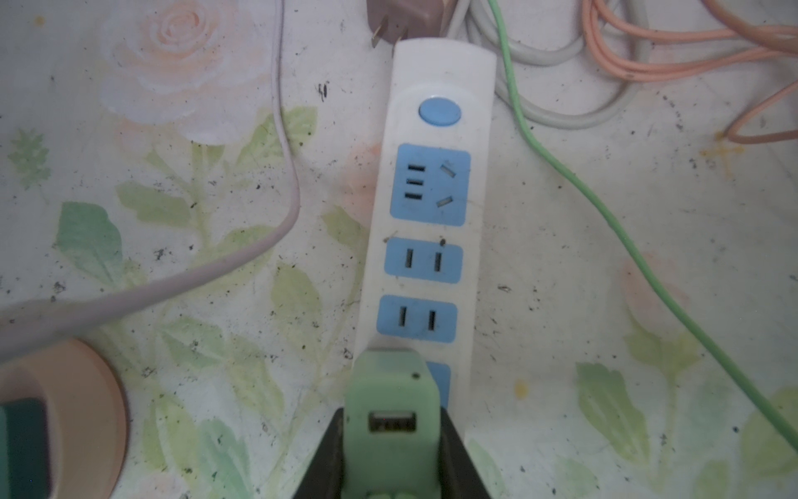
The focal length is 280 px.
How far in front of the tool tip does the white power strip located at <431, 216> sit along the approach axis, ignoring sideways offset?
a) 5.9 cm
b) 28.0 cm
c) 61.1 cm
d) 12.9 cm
a)
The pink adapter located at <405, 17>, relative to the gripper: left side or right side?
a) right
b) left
a)
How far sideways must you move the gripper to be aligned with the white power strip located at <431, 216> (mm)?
20 mm to the right
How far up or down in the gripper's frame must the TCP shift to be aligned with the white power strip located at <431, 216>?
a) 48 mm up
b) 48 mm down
a)
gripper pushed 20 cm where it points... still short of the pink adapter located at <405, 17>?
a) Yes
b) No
b)
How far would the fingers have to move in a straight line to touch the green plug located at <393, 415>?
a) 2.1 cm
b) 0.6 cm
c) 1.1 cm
a)
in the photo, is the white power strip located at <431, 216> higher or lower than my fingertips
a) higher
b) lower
a)
